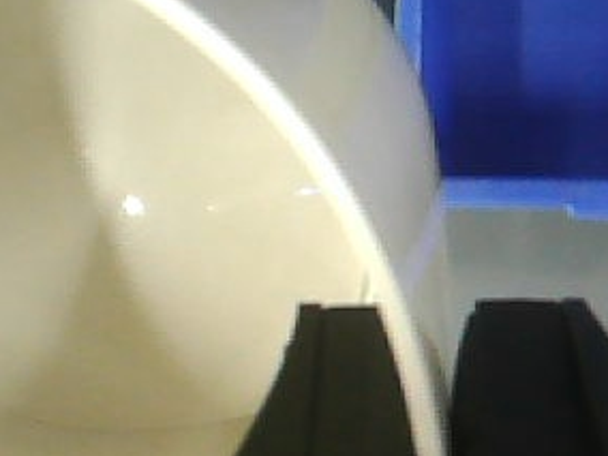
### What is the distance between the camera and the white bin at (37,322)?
around 192 millimetres

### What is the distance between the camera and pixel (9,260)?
around 189 millimetres

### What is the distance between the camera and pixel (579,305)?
around 110 millimetres

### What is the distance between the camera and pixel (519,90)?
around 892 millimetres

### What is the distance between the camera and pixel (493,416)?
around 92 millimetres

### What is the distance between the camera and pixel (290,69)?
around 101 millimetres

